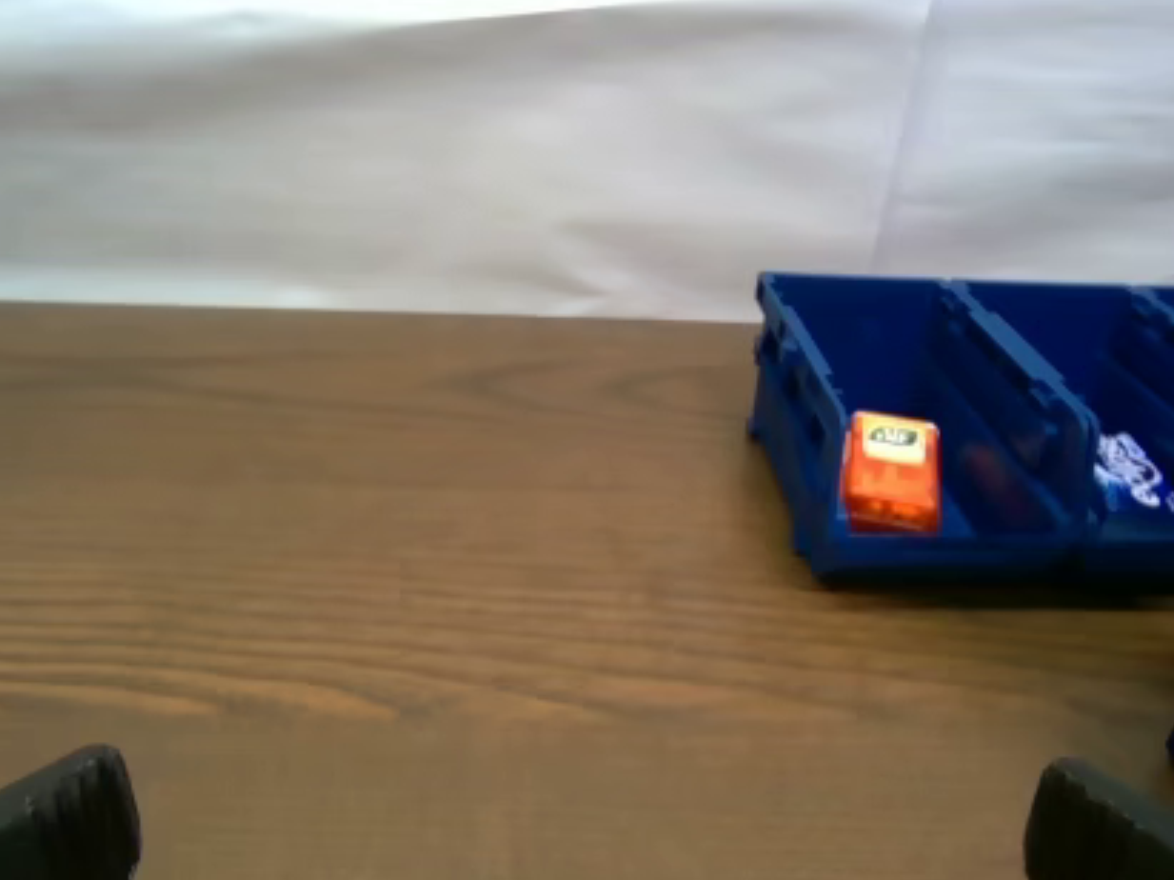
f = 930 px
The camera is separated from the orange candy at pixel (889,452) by 39 centimetres.
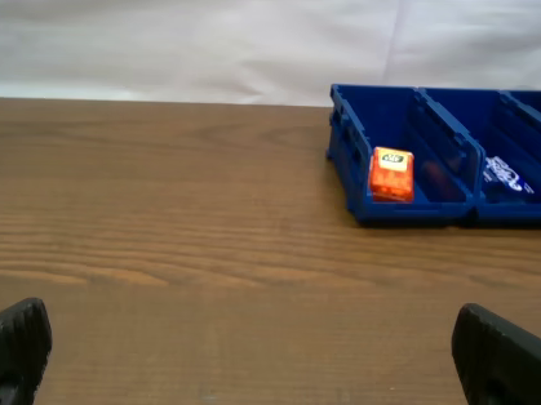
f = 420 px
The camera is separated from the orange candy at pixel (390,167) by 39 centimetres.
